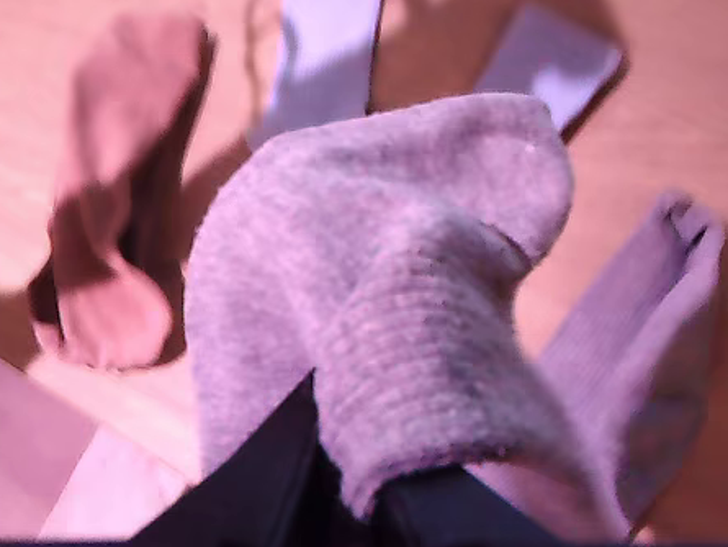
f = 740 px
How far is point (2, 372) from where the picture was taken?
1.445 m

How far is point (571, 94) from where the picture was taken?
0.414 m

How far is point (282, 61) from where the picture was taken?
0.490 m

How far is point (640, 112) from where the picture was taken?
0.416 m

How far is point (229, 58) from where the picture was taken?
0.507 m

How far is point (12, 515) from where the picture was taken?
1.334 m

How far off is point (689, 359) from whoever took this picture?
0.354 m

